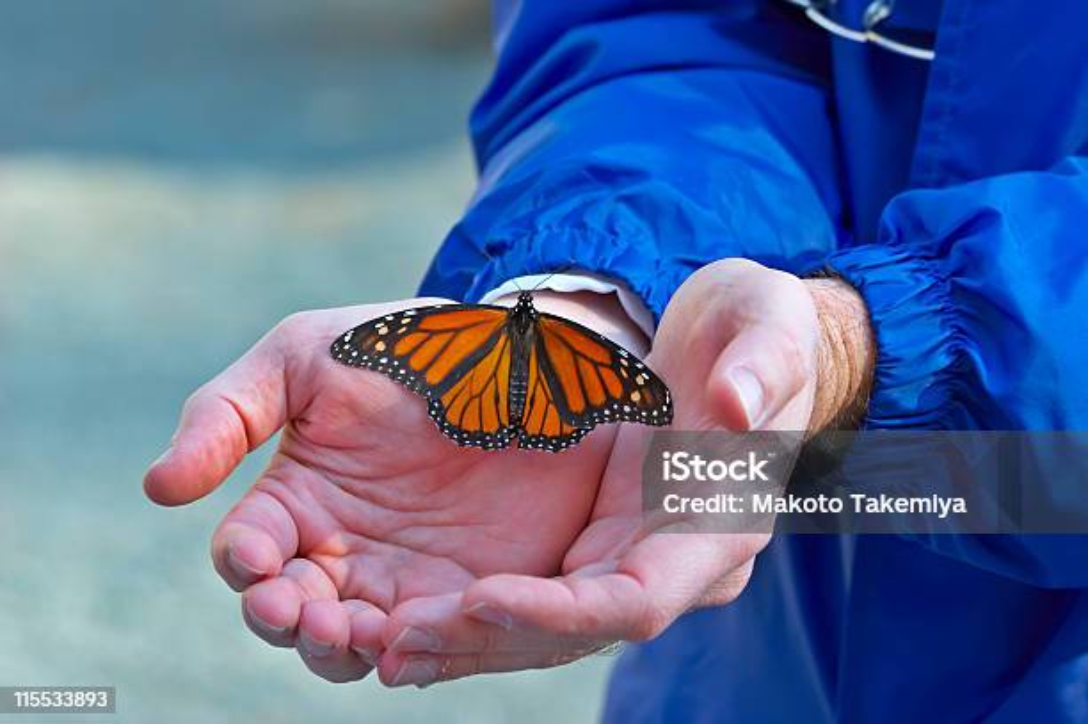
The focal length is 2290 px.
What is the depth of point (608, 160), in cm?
70.3
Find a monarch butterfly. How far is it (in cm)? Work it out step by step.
Pixel: (507, 374)
Opposite edges: (333, 342), (671, 402)
Apparent size = √((671 - 333)² + (402 - 342)²) = 343 px
Real size ≈ 9.6 cm
Depth = focal length · real size / apparent size = 2290 · 9.6 / 343 = 64.1 cm
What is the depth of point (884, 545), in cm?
68.8
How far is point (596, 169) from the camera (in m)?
0.70
